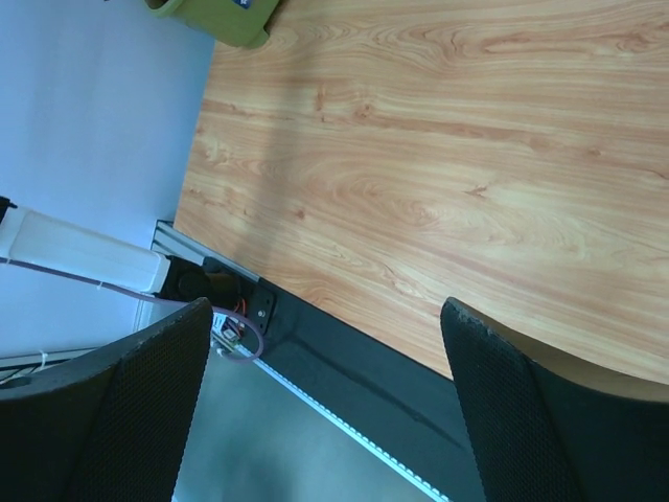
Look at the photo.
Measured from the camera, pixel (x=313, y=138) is 24 inches away.
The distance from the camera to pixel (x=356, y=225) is 21 inches.
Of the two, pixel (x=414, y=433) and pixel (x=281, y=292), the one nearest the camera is pixel (x=414, y=433).
